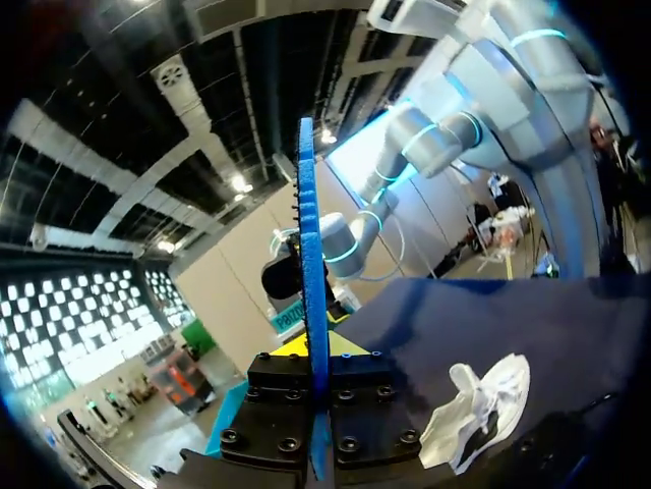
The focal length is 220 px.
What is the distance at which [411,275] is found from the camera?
2.33 metres

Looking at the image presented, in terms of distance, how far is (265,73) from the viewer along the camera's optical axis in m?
3.09

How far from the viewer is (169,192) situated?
168.00 inches

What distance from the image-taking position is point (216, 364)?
4.21 meters

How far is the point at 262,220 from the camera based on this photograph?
7.642 feet

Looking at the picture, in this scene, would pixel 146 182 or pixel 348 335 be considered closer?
pixel 348 335

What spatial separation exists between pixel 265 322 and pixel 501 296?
242.1 centimetres

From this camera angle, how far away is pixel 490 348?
322mm

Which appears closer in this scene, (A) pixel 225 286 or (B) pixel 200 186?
(A) pixel 225 286

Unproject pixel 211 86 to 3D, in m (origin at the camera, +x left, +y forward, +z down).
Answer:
(2.057, 2.677, -2.993)

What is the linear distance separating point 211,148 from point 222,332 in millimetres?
3869

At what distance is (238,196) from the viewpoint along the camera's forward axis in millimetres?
6468

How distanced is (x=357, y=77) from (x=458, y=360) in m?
6.16

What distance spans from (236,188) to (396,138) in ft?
21.45

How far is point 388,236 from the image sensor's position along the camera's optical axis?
2295 mm

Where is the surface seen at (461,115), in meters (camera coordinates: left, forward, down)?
(-0.410, 0.449, -0.399)

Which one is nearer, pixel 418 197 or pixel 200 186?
pixel 418 197
